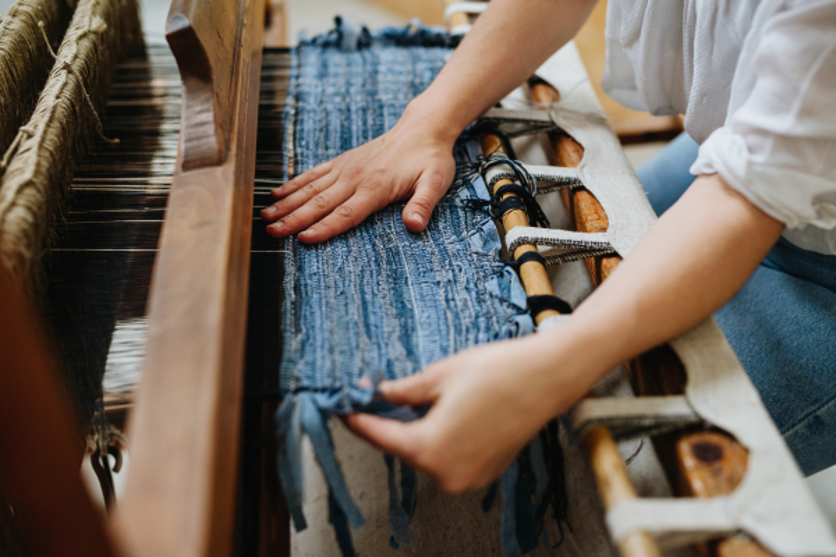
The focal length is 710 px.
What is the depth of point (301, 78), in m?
0.995
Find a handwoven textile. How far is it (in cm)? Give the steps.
Pixel: (381, 256)
Edges: (355, 53), (403, 376)
Size in the image = sqrt((403 - 355)^2 + (376 - 53)^2) = 327 px
Physical size: about 32.0 cm
Distance from the camera = focal length * physical size / size in the image = 710 * 32.0 / 327 = 69.5 cm
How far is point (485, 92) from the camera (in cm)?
85.1
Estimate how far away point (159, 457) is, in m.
0.468
